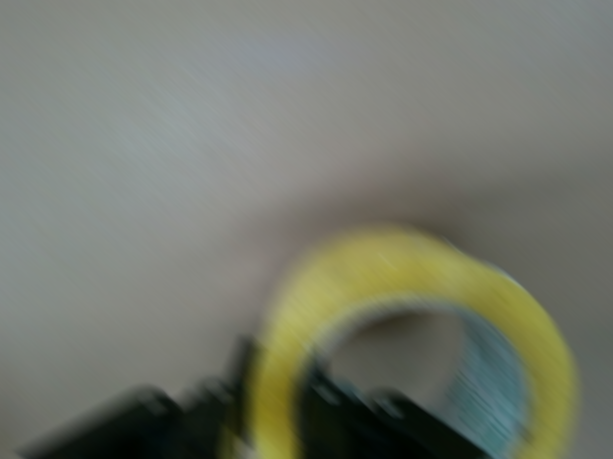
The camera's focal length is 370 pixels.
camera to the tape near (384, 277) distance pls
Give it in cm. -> approx. 11.5cm
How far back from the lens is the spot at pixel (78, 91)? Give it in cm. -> approx. 18.6cm
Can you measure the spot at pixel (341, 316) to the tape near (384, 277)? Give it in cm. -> approx. 1.9cm
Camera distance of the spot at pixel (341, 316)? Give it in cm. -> approx. 11.8cm
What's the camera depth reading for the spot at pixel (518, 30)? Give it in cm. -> approx. 17.6cm
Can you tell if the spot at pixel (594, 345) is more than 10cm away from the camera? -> yes
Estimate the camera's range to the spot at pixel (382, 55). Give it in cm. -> approx. 18.1cm
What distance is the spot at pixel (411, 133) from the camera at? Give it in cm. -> approx. 18.7cm
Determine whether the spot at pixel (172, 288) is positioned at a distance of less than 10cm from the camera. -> no
